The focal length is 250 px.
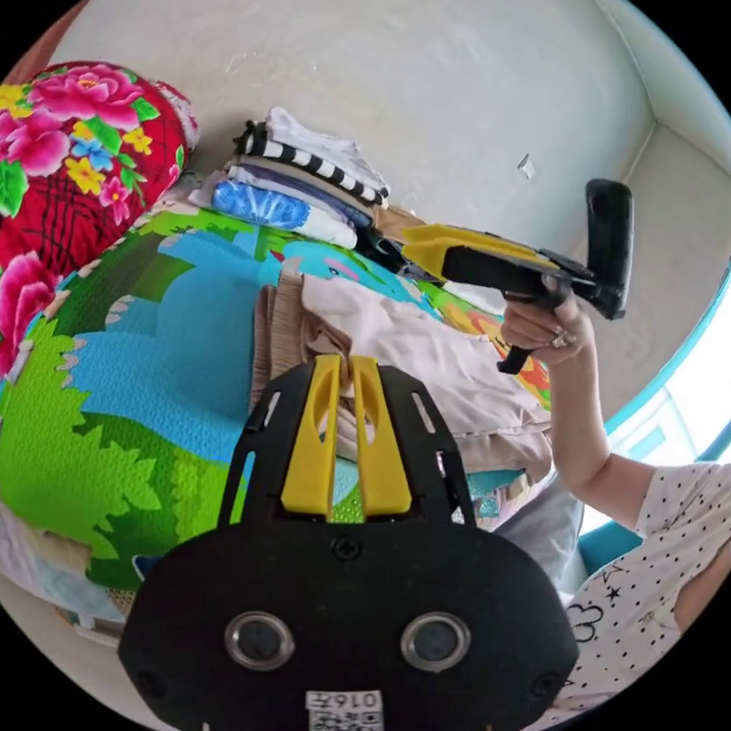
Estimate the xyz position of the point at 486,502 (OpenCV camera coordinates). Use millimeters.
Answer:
(165, 187, 288)

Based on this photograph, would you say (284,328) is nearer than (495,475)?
Yes

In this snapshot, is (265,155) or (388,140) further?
(388,140)

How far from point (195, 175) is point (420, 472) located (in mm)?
984

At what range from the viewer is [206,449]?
0.553ft

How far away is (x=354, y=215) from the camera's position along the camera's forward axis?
0.604 m

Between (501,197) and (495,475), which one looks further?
(501,197)

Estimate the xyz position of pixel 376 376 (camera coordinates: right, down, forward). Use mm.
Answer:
(5, 5, 106)

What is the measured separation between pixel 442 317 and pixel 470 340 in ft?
0.361

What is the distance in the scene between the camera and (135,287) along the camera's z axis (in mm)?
209

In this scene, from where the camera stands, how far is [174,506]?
12.9 centimetres

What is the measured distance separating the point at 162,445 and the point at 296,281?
23.9 centimetres

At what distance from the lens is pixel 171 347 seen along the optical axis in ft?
0.659

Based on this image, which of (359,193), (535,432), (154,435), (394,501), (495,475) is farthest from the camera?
(359,193)

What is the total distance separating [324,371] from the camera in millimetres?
107

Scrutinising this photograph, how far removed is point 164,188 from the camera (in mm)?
317

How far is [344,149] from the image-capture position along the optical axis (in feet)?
2.010

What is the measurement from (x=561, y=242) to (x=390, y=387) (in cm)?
205.4

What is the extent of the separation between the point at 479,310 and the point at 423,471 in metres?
1.006

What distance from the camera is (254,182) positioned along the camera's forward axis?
437mm

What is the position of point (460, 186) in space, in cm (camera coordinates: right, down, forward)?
(43.9, -79.6, 89.1)

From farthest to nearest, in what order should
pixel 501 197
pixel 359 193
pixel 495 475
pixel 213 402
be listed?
1. pixel 501 197
2. pixel 359 193
3. pixel 495 475
4. pixel 213 402

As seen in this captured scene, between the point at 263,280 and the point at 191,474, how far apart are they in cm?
30.6
